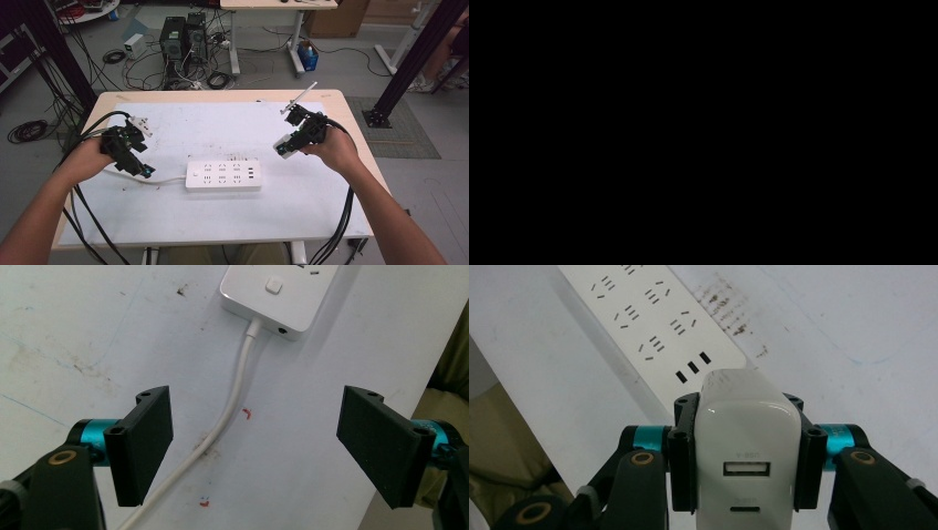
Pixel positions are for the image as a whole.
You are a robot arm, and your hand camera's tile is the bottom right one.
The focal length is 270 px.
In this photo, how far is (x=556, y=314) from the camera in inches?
11.81

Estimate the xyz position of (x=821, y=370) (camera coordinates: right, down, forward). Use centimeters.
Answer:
(11.6, -2.6, 25.8)

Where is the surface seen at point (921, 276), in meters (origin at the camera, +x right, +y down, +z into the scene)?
(0.219, -0.121, 0.262)

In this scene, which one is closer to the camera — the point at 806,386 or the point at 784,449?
the point at 784,449

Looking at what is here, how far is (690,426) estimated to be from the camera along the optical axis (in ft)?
0.270

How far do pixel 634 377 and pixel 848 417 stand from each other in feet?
0.705

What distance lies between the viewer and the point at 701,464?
78 mm

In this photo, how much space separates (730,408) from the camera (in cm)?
7.2

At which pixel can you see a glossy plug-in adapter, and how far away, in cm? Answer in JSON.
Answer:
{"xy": [747, 464], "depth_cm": 7.7}

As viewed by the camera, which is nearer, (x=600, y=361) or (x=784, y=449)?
(x=784, y=449)

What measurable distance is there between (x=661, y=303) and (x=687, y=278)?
0.055 m

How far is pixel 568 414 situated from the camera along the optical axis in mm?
280

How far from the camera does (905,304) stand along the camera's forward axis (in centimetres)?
25.9

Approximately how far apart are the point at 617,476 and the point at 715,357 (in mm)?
190

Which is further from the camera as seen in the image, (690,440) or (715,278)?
(715,278)

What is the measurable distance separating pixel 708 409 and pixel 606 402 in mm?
229

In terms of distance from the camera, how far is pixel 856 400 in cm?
25.0

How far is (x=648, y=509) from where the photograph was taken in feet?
0.176
